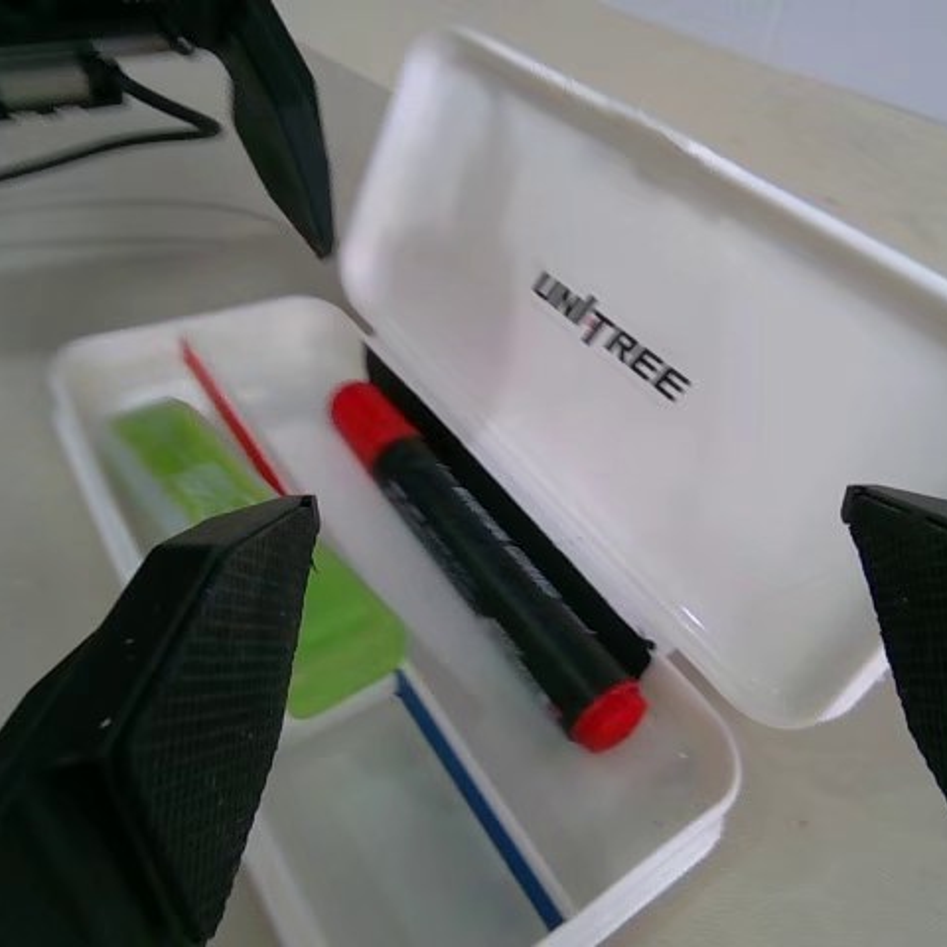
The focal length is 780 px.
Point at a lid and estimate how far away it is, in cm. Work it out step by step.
Position in the image: (728, 377)
Endpoints: (575, 561), (777, 188)
Size in the image = √((777 − 575)² + (561 − 188)²) = 424 px
True size ≈ 9.4 cm
Distance from the camera = focal length × true size / size in the image = 780 × 9.4 / 424 = 17.3 cm
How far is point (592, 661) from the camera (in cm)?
16.6
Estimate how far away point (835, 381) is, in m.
0.149
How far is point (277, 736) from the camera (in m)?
0.087
